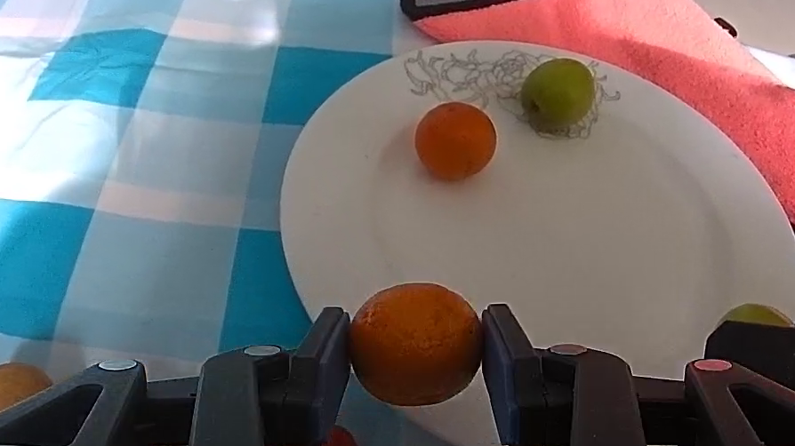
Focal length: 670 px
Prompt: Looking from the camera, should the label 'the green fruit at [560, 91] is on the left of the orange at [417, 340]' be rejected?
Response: Yes

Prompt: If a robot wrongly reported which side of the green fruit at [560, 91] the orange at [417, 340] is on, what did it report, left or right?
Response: Right

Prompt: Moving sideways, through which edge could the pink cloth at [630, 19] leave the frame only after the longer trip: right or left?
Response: Left

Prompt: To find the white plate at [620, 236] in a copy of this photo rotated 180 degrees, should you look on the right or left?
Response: Left

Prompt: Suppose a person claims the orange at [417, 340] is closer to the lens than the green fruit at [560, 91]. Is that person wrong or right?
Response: Right

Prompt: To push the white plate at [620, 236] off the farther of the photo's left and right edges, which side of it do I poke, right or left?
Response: Right

